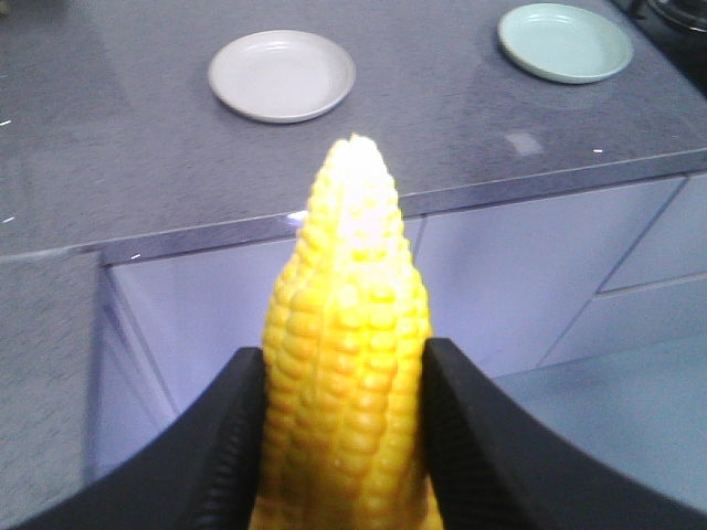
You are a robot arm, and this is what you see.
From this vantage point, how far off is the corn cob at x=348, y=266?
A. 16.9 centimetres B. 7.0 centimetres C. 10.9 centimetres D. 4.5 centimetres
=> C.
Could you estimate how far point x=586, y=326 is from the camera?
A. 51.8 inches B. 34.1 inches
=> A.
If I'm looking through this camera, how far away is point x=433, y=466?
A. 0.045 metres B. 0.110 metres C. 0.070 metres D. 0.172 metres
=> B.
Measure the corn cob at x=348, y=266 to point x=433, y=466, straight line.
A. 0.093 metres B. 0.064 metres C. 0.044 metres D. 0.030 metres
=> C.
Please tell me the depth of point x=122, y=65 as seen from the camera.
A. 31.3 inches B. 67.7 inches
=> A.
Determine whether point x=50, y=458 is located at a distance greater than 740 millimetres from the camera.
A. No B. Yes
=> A.
